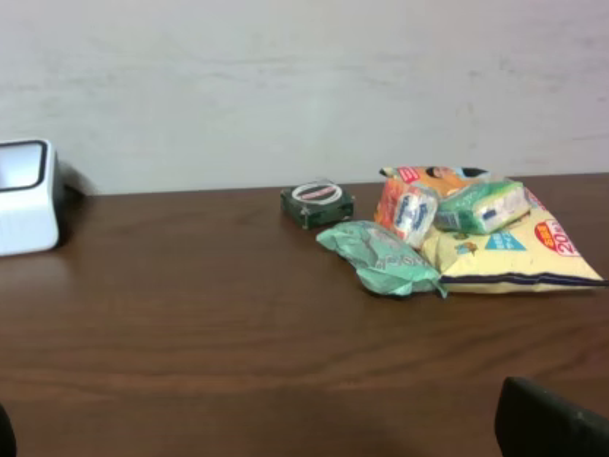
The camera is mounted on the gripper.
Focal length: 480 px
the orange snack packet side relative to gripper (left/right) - right
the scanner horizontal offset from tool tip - left 22.2 cm
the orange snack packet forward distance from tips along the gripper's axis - 33.9 cm
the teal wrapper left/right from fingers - right 11.4 cm
